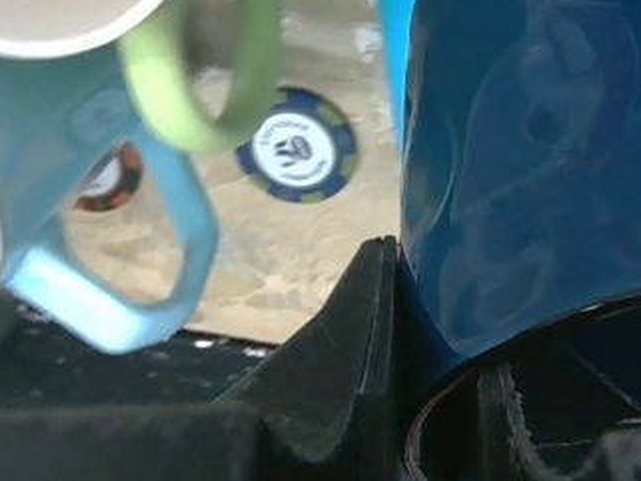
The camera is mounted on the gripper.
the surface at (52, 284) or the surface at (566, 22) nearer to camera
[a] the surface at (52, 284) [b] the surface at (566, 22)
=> b
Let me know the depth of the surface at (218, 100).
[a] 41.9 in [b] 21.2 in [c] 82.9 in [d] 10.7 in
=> d
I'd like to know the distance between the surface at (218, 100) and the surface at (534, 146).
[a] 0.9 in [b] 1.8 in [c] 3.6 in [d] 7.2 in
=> d
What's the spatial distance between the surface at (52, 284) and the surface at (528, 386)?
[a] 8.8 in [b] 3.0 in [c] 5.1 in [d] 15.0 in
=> c
